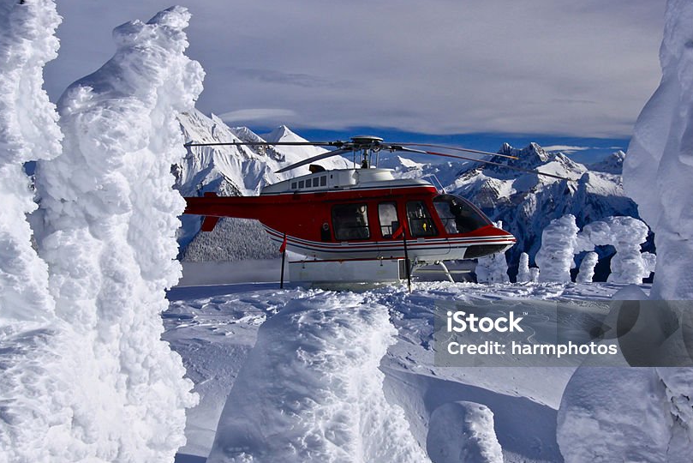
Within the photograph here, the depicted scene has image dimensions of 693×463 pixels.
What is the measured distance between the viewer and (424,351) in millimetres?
8334

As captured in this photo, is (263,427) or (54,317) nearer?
(54,317)

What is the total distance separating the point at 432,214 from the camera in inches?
494

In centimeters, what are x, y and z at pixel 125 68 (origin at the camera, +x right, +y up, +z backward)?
(-100, 74, -274)

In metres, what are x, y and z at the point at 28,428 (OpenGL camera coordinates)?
(-0.98, -0.61, -1.85)

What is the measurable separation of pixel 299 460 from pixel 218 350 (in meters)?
4.91

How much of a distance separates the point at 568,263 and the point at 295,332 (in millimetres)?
15583

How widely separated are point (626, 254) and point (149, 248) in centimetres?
1436

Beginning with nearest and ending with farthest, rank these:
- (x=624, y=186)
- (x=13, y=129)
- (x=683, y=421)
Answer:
(x=13, y=129), (x=683, y=421), (x=624, y=186)

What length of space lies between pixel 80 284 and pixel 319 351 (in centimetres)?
115

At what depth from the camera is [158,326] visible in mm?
2945

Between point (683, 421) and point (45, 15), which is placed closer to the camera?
point (45, 15)

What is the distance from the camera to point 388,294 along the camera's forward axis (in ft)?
34.0

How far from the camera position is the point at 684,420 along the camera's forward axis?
11.2ft

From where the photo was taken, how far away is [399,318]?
9.10 meters

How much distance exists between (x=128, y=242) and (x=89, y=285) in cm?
29

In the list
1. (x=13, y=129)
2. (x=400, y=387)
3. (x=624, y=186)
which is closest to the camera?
(x=13, y=129)

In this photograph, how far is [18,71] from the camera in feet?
7.47

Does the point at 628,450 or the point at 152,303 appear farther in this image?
the point at 628,450

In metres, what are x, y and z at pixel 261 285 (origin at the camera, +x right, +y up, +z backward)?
(-1.72, -1.11, -12.19)

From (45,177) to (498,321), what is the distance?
7097 mm

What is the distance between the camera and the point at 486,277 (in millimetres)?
28100

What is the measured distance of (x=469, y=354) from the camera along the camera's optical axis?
864 cm
